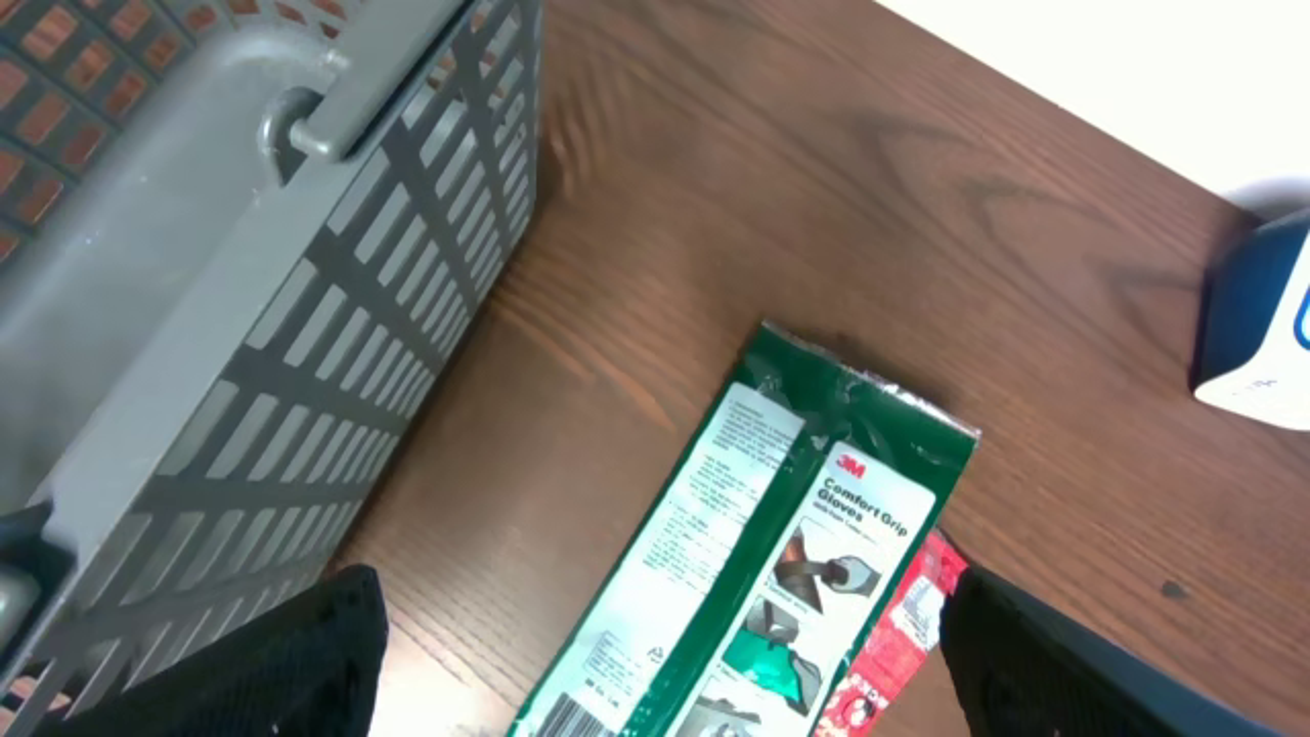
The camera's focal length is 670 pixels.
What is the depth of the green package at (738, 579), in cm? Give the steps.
True size: about 13.3 cm
Edge pixels: (643, 522), (857, 651)
Size in pixels = sqrt((857 - 643)^2 + (651 - 522)^2) = 250 px
Depth = focal length * true size / size in pixels = 670 * 13.3 / 250 = 35.6 cm
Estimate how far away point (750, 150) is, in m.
0.45
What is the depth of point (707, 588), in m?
0.36
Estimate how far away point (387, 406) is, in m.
0.31
